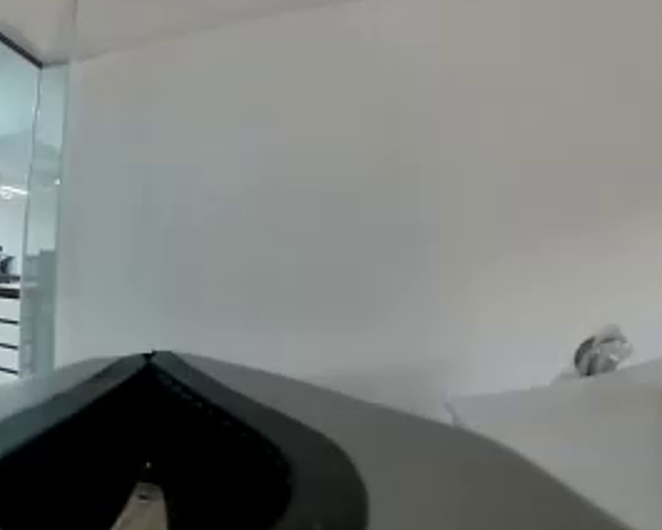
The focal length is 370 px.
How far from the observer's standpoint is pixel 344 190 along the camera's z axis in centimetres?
173.0

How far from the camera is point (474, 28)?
1797mm

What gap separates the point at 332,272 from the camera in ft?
5.63

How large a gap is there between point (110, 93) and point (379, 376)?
6.426 ft

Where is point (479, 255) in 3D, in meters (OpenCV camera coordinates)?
(0.641, -0.029, 1.756)

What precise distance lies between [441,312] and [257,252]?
2.720 feet

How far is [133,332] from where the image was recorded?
163.8cm

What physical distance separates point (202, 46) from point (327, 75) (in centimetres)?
69.5

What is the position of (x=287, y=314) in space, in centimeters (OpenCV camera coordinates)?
(-18.1, 21.8, 169.9)

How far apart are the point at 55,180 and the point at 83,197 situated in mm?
183

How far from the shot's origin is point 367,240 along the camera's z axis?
1.73 m

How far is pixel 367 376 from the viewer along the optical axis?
5.607 ft

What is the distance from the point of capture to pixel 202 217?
168.5cm

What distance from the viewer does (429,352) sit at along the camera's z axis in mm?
1732

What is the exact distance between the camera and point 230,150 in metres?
1.70

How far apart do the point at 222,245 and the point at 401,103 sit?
1.07 metres

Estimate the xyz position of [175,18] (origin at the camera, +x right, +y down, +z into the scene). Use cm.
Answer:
(-78.6, -140.1, 171.5)

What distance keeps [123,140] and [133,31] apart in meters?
0.73
